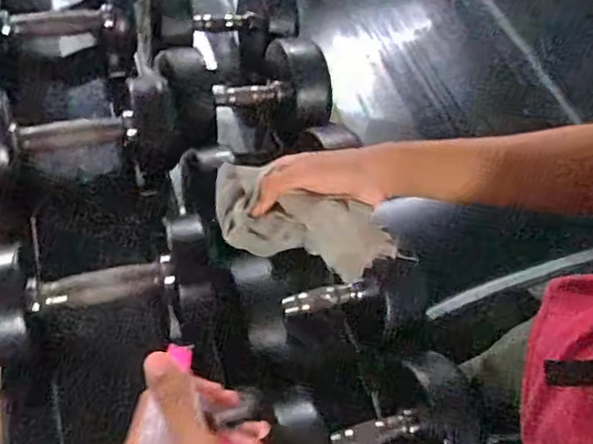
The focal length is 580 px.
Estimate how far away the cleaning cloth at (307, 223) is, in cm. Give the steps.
Opposite edges: (215, 189), (397, 256)
Physical span ≈ 16.9 cm
Span in the image = sqrt((397 - 215)^2 + (256 - 189)^2) = 194 px
Distance = focal length * physical span / span in the image = 580 * 16.9 / 194 = 50.5 cm
